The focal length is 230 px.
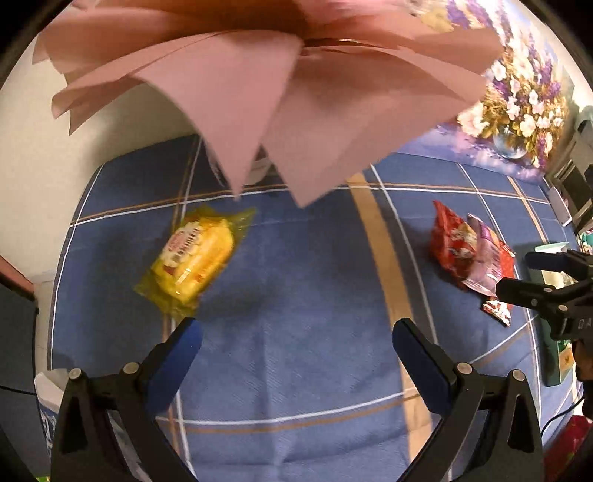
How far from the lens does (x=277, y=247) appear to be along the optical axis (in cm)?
21.0

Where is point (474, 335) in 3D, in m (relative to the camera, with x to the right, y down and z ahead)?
(0.191, 0.086, 0.175)

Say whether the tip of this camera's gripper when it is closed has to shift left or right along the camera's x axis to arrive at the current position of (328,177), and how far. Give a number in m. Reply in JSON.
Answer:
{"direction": "right", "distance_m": 0.019}

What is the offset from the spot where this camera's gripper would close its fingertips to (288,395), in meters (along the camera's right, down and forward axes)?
(-0.005, 0.074, 0.021)

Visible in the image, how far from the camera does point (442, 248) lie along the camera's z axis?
182 millimetres

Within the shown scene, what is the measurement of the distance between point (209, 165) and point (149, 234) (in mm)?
115

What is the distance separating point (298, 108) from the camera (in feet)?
0.38

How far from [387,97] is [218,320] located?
20.2cm

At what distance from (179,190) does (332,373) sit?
0.830 feet

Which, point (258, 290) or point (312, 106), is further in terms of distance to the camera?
point (258, 290)

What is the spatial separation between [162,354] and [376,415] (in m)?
0.17

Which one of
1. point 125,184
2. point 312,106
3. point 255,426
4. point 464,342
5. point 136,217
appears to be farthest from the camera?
point 125,184

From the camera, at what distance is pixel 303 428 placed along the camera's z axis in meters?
0.14

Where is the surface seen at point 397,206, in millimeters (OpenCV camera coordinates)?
(120, -56, 245)

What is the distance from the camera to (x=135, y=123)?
0.820 feet

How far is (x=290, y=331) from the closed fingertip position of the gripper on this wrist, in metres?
0.05

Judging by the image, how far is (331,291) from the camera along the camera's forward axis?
194 mm

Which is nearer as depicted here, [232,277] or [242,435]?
[242,435]

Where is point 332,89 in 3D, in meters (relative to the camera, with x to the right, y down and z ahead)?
(0.022, -0.098, 0.108)

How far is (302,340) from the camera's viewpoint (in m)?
0.17

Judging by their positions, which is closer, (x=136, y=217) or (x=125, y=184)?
(x=136, y=217)

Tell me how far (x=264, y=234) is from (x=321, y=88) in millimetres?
141

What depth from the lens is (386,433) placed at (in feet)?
0.44

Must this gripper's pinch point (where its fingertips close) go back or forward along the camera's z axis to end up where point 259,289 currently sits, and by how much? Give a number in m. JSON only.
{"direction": "forward", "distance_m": 0.061}

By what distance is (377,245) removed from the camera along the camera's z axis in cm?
21.8

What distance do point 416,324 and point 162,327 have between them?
0.23 metres

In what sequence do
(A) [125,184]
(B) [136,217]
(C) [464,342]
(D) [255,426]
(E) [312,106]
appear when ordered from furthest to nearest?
(A) [125,184] → (B) [136,217] → (C) [464,342] → (D) [255,426] → (E) [312,106]
